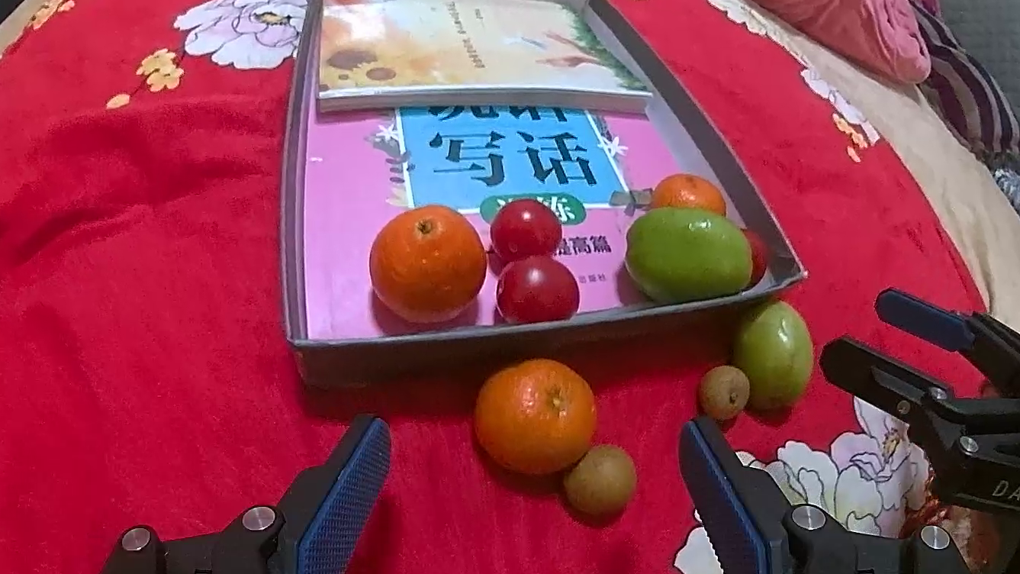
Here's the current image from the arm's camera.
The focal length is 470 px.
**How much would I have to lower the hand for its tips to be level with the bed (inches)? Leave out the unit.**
1.4

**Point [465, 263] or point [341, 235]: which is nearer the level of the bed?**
point [341, 235]

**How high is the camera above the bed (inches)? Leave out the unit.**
6.4

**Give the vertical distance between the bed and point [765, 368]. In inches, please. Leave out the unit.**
0.7

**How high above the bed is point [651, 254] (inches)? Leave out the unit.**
1.1

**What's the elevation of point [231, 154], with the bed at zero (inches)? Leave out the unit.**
0.0

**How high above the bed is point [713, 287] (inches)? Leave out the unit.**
1.3

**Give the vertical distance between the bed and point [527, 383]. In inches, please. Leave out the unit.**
1.0

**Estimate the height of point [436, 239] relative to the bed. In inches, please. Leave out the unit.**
1.6

